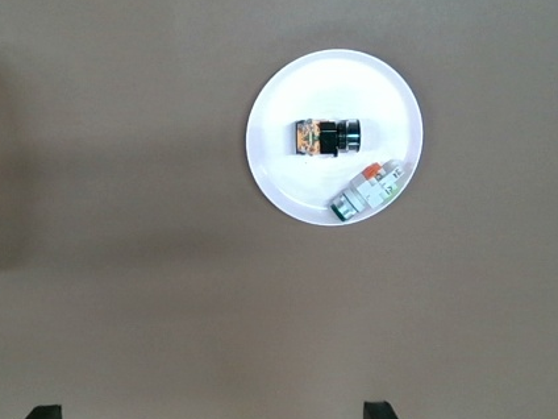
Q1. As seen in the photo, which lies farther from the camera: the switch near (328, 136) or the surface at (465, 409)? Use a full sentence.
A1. For the switch near (328, 136) versus the surface at (465, 409), the deeper object is the surface at (465, 409).

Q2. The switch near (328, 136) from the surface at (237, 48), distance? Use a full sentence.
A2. Between the switch near (328, 136) and the surface at (237, 48), the distance is 5.2 in.

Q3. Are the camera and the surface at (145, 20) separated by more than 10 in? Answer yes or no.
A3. yes

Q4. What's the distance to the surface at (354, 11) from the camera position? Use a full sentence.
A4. The camera sees the surface at (354, 11) at a depth of 20.6 in.

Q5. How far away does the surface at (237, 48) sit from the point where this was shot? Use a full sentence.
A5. Measured from the camera, the surface at (237, 48) is 20.8 in away.

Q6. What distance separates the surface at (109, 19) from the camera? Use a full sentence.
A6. The surface at (109, 19) has a depth from the camera of 20.4 in.

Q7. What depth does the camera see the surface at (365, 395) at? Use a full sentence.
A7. The camera is separated from the surface at (365, 395) by 25.5 in.

